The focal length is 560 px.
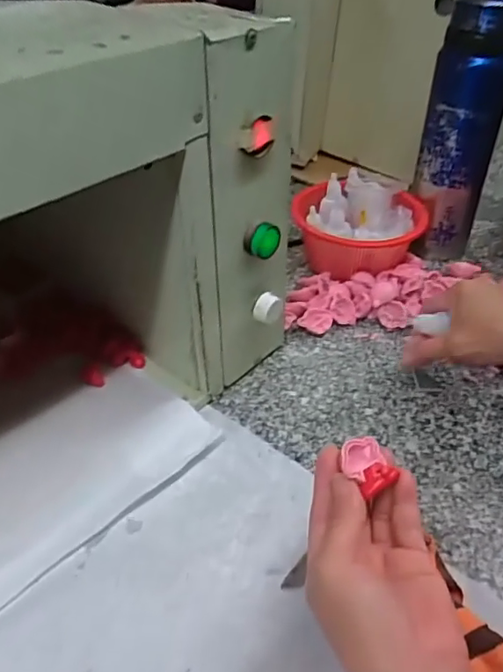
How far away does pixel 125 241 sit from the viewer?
0.475 meters

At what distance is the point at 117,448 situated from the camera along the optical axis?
443 mm

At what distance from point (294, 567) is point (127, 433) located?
16.8 centimetres

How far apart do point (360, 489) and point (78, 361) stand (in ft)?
1.021

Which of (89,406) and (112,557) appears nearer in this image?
(112,557)

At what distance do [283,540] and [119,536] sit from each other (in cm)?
11.6

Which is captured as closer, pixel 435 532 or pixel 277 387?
pixel 435 532

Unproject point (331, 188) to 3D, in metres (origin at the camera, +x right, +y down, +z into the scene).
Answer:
(0.095, -0.173, 0.665)

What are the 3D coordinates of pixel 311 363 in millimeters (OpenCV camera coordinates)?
(59, 27, 544)

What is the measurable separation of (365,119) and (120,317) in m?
0.495

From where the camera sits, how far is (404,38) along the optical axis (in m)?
0.738

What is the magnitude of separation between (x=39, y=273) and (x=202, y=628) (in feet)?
1.228

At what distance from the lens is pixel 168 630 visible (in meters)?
0.345

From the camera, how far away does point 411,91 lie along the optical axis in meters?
0.785

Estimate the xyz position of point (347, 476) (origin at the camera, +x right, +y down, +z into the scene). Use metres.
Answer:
(0.053, 0.078, 0.307)

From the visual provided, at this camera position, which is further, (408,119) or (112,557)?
(408,119)

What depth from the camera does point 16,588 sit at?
36.2 centimetres

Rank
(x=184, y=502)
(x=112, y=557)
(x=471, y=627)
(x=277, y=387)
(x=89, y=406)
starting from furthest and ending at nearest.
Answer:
(x=277, y=387)
(x=89, y=406)
(x=184, y=502)
(x=112, y=557)
(x=471, y=627)

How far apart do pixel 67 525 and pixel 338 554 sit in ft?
0.691

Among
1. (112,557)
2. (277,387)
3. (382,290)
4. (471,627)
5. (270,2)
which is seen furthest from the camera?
(270,2)

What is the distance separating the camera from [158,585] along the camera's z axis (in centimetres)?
36.9

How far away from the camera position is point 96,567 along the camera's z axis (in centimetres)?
37.6

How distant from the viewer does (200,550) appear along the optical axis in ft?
1.279
